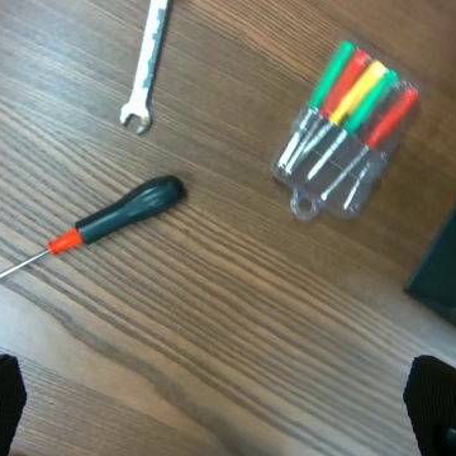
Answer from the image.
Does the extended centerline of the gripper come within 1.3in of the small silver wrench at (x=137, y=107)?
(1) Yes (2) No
2
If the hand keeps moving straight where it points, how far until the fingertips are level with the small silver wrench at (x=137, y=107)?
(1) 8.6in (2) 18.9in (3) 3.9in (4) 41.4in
1
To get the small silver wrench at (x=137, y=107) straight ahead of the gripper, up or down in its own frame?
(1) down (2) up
2
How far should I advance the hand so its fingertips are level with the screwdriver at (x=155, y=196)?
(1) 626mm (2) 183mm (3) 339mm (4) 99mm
2
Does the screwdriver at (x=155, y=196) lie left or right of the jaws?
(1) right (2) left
2
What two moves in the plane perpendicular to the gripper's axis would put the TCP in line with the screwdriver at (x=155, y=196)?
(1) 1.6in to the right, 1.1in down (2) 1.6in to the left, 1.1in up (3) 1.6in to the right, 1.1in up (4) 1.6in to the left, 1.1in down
4
